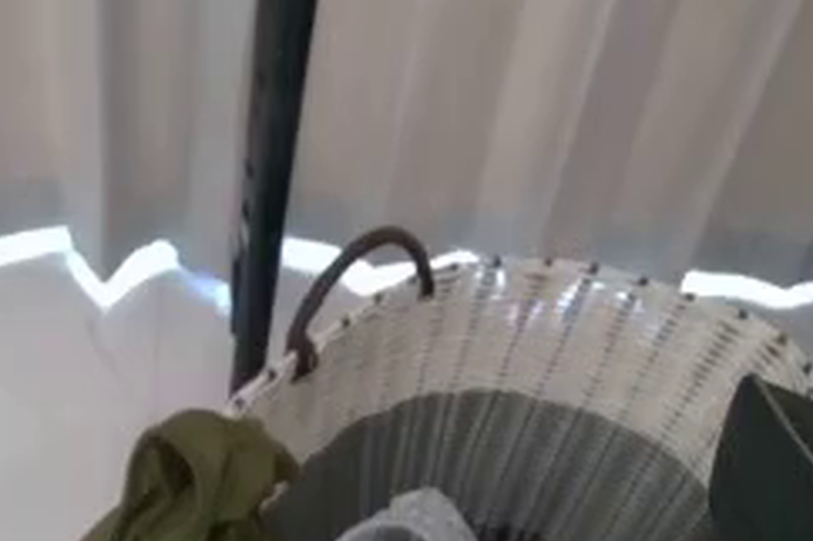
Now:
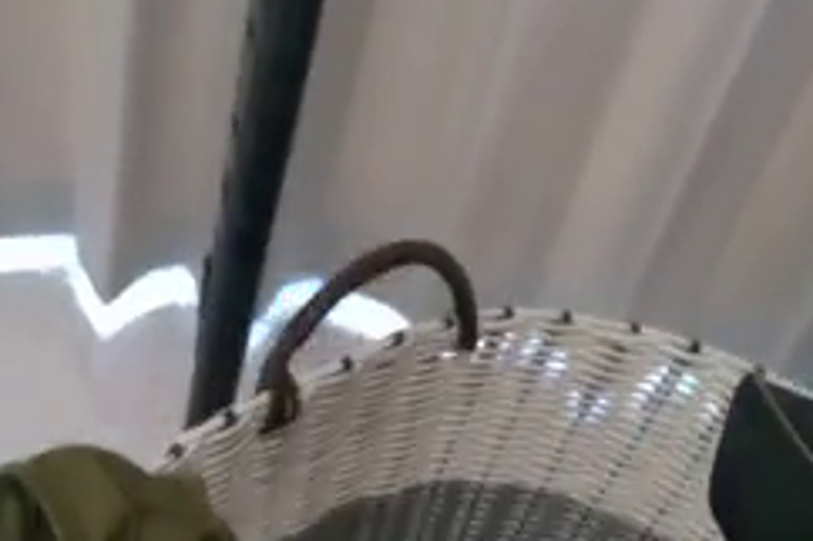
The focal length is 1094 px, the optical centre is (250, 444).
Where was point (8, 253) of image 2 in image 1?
[10, 247]
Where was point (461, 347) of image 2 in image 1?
[424, 296]
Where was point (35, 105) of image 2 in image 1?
[21, 120]
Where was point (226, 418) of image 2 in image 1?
[268, 374]
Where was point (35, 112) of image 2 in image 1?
[21, 125]
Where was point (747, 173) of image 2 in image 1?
[633, 96]
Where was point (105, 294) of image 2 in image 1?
[102, 271]
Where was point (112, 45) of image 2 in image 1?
[85, 62]
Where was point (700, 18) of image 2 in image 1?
out of view
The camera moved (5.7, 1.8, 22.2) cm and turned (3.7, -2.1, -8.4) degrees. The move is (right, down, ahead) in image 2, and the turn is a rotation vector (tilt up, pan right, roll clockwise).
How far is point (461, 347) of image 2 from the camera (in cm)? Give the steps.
Match in image 1: (424, 296)
Lens distortion: small
Without the rotation = (424, 296) rotated by (-3.7, 2.1, 8.4) degrees = (479, 396)
Disparity in y = 396 − 347 = 49 px
Pixels from centre = 396 − 444 = -48 px
Depth = (focal length × move down − pixels from centre × move ahead) / disparity = (1094 × 1.8 − (-48) × 22.2) / 49 = (1969.2 − (-1065.6)) / 49 = 3034.8 / 49 = 61.9 cm
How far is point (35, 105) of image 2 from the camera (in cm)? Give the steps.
Match in image 1: (21, 120)
Lens distortion: small
Without the rotation = (21, 120) rotated by (-3.7, 2.1, 8.4) degrees = (109, 171)
Disparity in x = 109 − 35 = 74 px
Pixels from centre = 109 − 250 = -141 px
Depth = (focal length × move right − pixels from centre × move ahead) / disparity = (1094 × 5.7 − (-141) × 22.2) / 74 = (6235.8 − (-3130.2)) / 74 = 9366 / 74 = 126.6 cm
